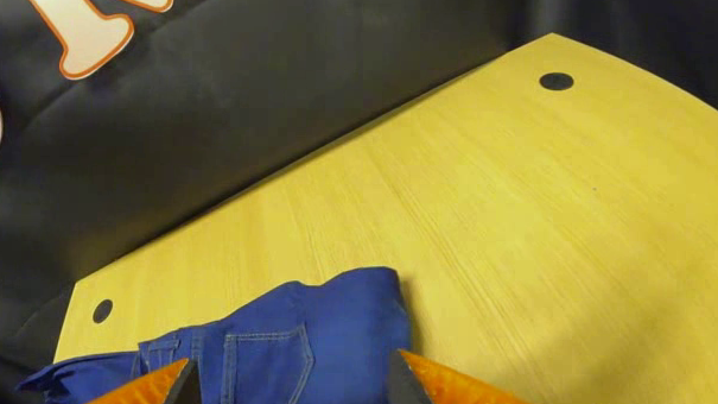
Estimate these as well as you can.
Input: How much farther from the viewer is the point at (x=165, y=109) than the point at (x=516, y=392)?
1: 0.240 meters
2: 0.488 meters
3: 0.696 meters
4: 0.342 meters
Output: 1
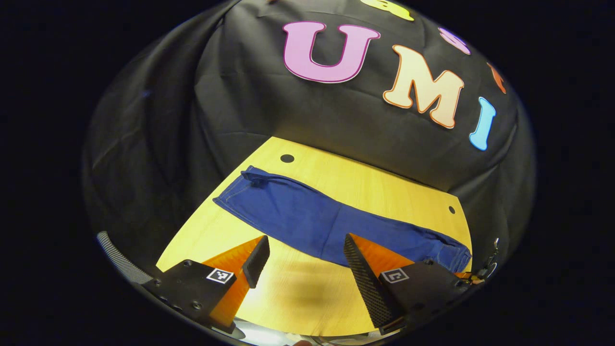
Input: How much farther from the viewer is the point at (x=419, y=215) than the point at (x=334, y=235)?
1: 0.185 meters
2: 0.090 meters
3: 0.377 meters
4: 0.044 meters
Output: 2
